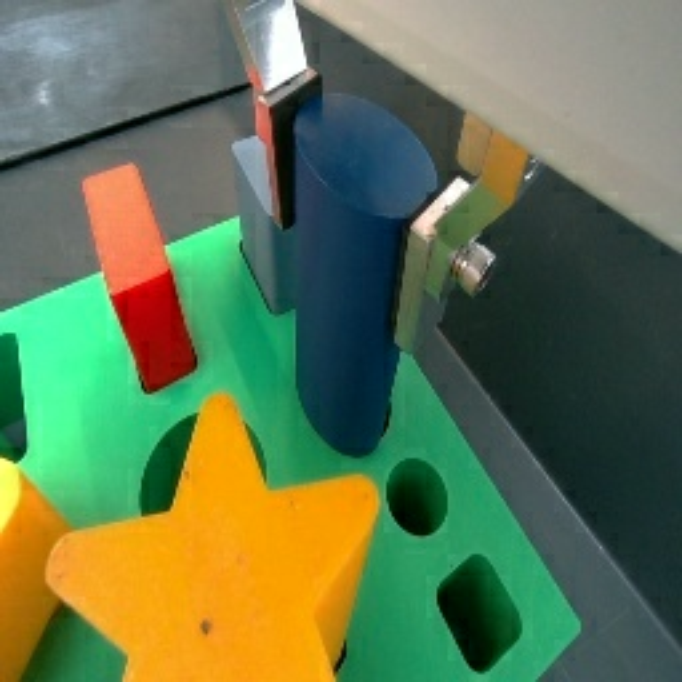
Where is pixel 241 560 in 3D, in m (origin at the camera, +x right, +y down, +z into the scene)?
(-0.015, 0.026, 0.066)

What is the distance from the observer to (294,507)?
0.243 feet

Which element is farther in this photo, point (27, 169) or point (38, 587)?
point (27, 169)

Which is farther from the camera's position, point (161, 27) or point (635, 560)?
point (161, 27)

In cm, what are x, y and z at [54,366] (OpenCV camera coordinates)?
(-13.6, 0.9, 20.1)

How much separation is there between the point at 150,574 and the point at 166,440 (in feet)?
0.439

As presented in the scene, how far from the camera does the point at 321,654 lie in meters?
0.061

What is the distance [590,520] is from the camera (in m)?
0.226

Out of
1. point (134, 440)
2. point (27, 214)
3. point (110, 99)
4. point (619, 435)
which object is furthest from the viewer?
point (110, 99)

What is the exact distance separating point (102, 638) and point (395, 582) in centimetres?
10.8

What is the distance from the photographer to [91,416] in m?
0.189

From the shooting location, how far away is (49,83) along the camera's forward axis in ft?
1.185

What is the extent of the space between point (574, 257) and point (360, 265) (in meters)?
0.146

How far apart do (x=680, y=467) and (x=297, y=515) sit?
205mm

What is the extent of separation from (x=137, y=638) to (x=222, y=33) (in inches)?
17.96

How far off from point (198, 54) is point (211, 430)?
1.366 ft

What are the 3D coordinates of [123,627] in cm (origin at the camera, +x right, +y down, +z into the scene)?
(-3.1, 3.2, 6.1)

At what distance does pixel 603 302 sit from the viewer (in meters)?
0.206

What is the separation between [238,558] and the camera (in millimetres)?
67

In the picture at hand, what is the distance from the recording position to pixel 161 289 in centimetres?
16.8

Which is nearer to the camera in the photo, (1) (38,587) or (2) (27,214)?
(1) (38,587)

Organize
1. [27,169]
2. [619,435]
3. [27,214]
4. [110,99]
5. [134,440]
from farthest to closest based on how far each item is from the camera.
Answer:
[110,99] > [27,169] > [27,214] > [619,435] > [134,440]

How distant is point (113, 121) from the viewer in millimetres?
382
